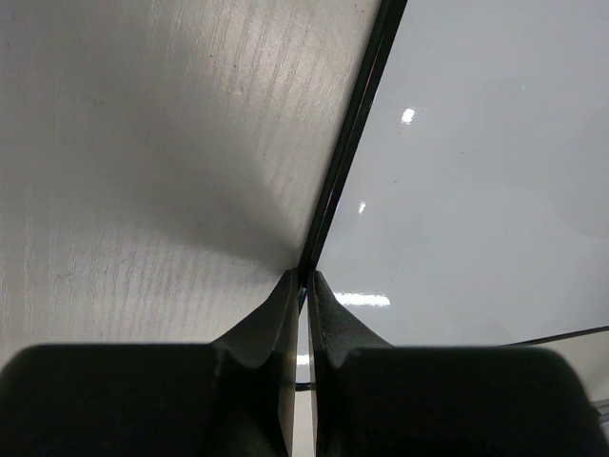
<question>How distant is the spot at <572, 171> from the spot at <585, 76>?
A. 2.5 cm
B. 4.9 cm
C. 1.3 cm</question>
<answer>B. 4.9 cm</answer>
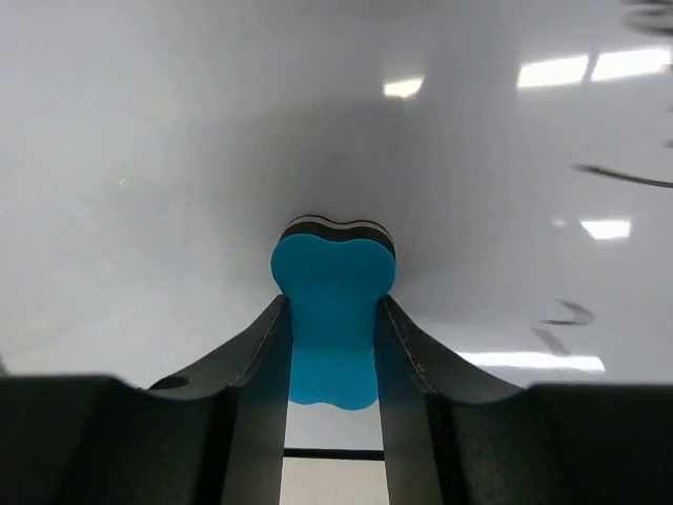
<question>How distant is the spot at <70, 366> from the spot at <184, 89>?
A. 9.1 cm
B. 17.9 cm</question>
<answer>B. 17.9 cm</answer>
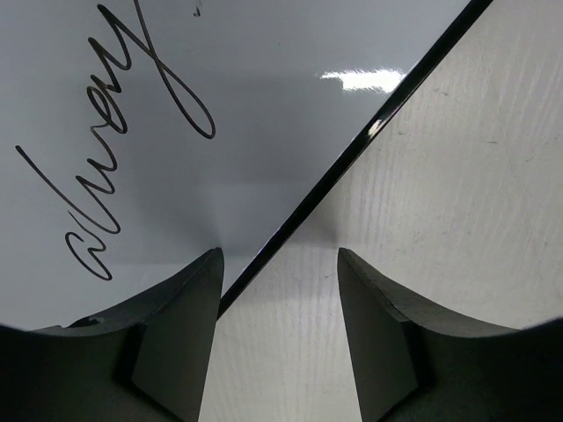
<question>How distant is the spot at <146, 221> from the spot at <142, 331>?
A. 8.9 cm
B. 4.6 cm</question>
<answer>A. 8.9 cm</answer>
